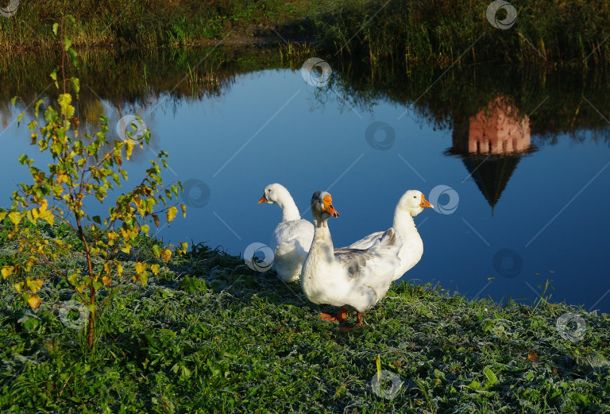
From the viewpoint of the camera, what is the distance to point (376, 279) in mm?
5695

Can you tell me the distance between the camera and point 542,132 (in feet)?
39.6

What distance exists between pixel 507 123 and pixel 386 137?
2.21 metres

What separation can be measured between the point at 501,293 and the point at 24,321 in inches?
172

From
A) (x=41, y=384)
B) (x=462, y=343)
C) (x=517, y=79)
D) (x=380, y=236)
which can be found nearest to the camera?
(x=41, y=384)

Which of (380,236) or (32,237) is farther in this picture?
(380,236)

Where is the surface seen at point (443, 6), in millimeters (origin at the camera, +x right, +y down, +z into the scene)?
(3374, -4873, 16997)

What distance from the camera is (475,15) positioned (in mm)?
16841

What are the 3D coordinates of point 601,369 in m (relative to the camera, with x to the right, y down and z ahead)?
(1.98, 1.08, 4.66)

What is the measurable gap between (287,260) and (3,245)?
2929mm

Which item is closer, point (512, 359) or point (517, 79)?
point (512, 359)

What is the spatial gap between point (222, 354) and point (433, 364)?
1.47 m

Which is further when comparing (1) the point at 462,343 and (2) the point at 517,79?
(2) the point at 517,79

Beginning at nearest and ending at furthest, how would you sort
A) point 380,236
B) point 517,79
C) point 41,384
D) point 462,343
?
point 41,384, point 462,343, point 380,236, point 517,79

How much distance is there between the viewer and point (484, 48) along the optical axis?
16871mm

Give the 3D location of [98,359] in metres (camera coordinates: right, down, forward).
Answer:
(-1.35, 1.00, 4.57)

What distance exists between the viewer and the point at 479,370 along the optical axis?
4785 millimetres

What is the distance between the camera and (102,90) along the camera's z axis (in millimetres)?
17124

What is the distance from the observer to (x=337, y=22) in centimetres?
1917

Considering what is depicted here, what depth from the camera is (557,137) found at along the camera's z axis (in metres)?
11.8

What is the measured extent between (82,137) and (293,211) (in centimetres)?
777

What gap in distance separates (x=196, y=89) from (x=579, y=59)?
8.86m

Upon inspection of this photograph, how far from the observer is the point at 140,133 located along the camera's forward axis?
12.0m
